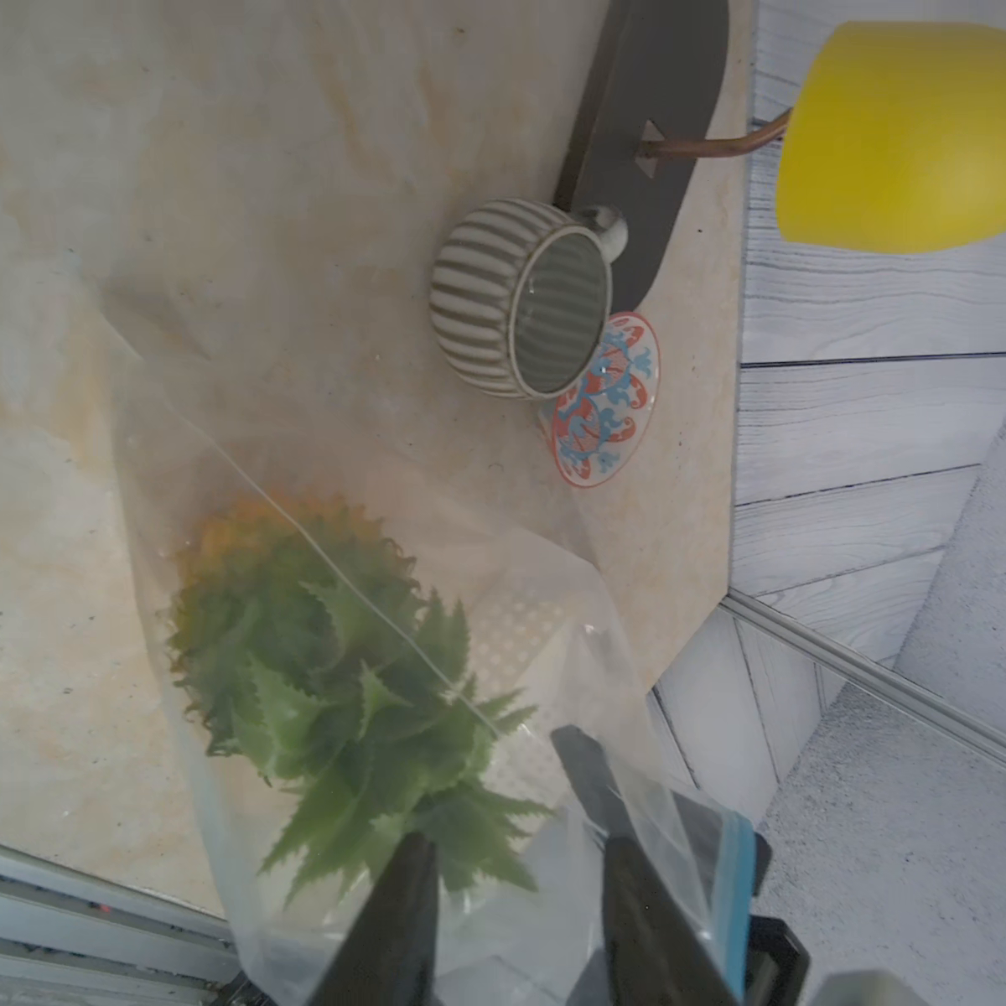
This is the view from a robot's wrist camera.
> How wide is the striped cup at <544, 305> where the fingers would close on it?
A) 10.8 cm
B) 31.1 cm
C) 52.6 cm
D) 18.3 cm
A
